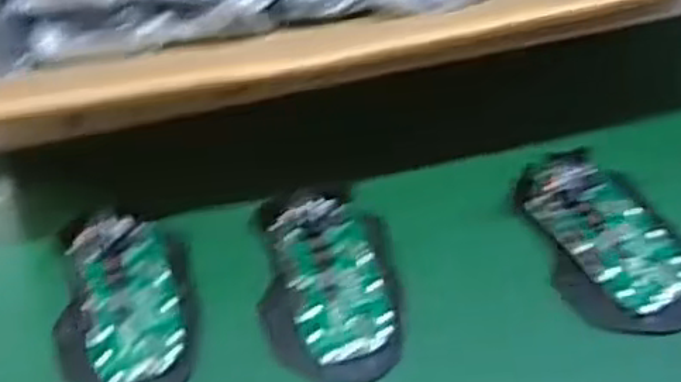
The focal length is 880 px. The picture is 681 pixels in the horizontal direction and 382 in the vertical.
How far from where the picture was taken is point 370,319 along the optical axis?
0.458 m

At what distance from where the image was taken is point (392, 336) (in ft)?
1.489

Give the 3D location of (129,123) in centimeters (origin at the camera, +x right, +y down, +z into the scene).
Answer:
(-13.5, -4.3, 56.1)

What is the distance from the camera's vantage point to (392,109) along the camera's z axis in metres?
0.809

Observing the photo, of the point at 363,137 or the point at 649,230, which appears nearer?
the point at 649,230

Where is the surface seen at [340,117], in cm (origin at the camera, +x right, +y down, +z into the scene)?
(0.0, -6.7, 80.6)

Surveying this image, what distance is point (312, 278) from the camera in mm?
473

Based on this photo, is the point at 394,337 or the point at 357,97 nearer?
the point at 394,337

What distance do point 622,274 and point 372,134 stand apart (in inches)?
14.87

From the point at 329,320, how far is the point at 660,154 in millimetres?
227

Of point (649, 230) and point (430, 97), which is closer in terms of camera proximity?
point (649, 230)

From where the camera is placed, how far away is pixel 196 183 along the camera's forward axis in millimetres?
788

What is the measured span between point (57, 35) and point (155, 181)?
297mm

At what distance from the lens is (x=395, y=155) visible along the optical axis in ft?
2.683

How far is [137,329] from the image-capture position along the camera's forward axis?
0.459 meters

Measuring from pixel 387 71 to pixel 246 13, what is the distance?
17.6 centimetres

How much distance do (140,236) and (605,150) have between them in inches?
11.16

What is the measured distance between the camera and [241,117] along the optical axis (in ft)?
2.586

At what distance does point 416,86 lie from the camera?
0.804 meters

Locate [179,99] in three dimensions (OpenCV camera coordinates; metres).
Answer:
(-0.102, -0.058, 0.559)

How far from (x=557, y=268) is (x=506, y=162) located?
115 millimetres
